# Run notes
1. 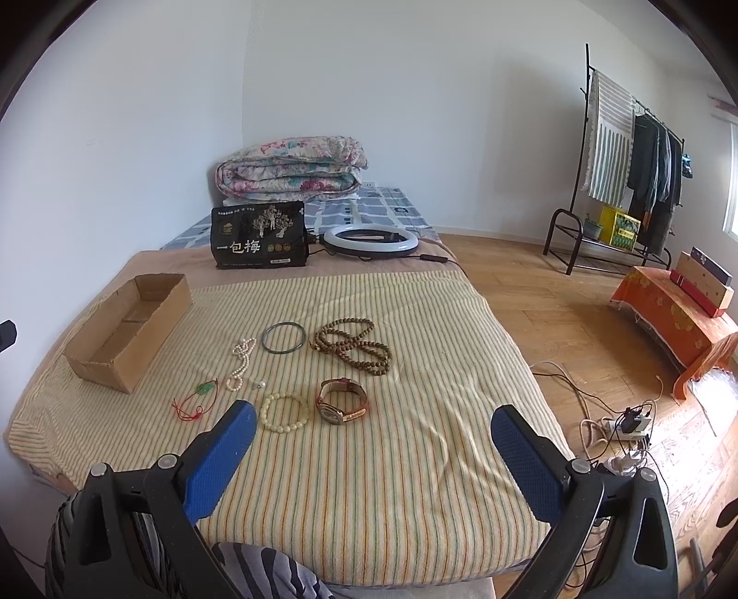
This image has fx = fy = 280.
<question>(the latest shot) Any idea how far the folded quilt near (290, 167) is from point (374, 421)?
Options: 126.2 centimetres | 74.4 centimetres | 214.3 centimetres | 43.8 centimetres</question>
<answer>126.2 centimetres</answer>
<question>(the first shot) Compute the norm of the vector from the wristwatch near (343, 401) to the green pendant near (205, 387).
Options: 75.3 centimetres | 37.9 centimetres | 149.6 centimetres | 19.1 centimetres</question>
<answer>19.1 centimetres</answer>
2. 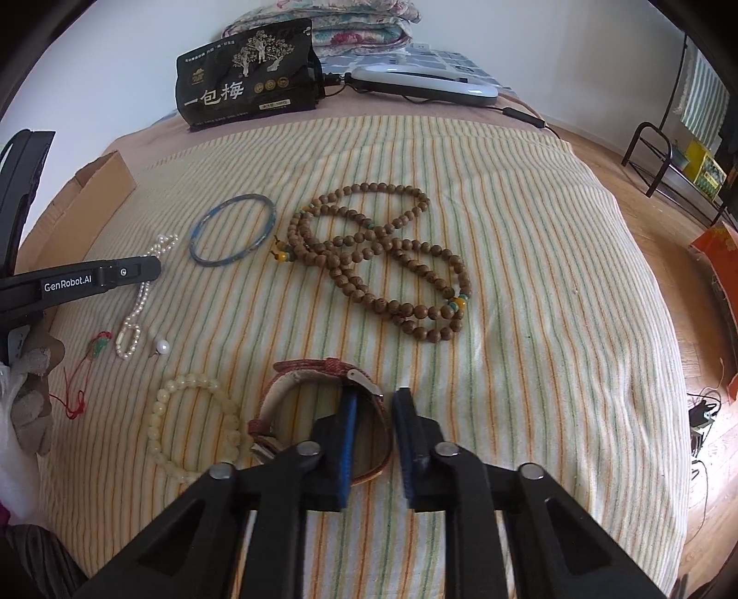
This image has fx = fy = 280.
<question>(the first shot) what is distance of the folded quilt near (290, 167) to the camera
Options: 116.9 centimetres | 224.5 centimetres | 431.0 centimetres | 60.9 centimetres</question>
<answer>116.9 centimetres</answer>
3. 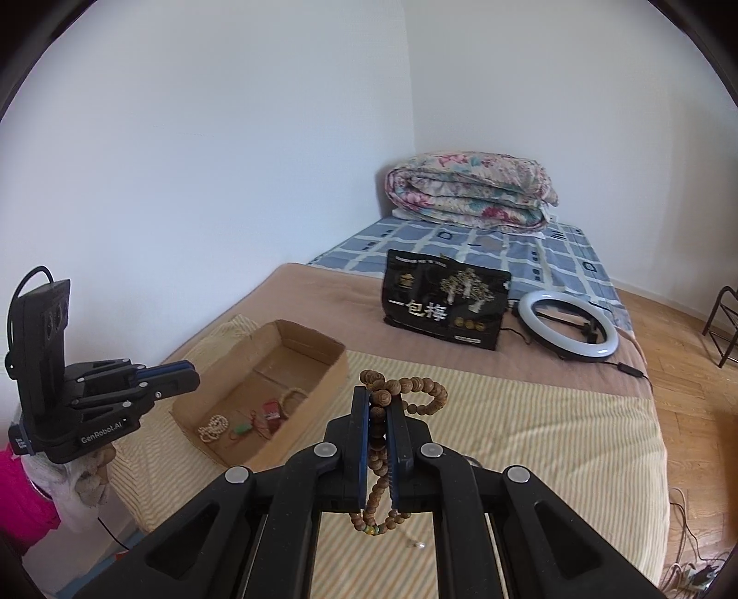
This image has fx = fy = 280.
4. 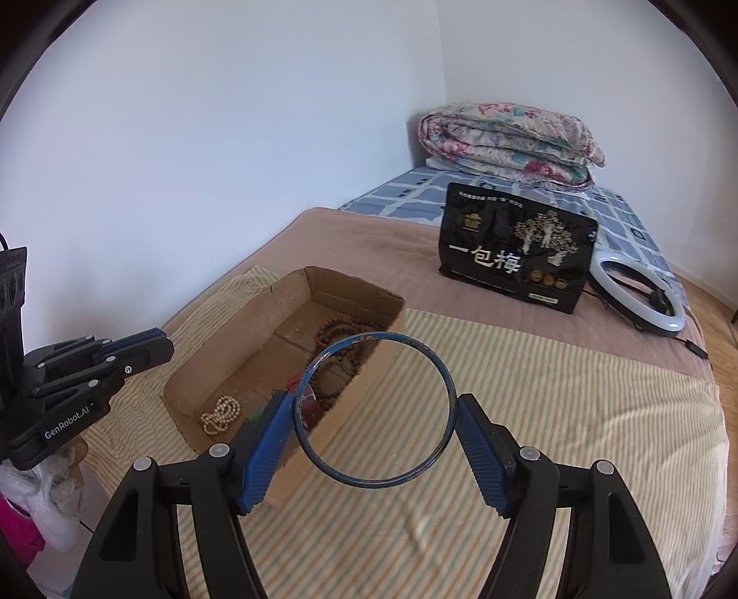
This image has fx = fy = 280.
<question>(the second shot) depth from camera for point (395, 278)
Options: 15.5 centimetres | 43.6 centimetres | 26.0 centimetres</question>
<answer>15.5 centimetres</answer>
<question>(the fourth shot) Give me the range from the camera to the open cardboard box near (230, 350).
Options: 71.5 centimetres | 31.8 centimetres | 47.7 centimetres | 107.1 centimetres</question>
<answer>31.8 centimetres</answer>
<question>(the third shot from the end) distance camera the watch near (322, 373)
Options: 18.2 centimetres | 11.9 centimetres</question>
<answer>11.9 centimetres</answer>
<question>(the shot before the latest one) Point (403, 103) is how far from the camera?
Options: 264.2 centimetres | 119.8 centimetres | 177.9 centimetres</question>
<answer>119.8 centimetres</answer>
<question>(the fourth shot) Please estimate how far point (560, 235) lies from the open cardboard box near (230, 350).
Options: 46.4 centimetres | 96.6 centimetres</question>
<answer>46.4 centimetres</answer>
